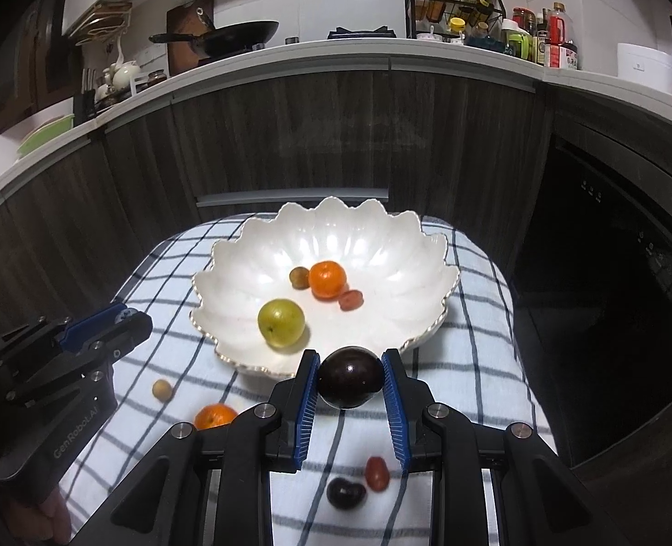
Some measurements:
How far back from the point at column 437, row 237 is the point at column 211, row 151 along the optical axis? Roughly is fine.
Looks like 38 centimetres.
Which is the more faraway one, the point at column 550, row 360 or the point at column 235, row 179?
the point at column 235, row 179
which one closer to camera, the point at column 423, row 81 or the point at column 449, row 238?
The point at column 449, row 238 is the nearer one.
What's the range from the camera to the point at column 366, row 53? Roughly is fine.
The point at column 366, row 53 sits about 47 centimetres away.
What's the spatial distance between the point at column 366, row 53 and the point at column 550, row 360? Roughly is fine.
Roughly 82 centimetres in a straight line.
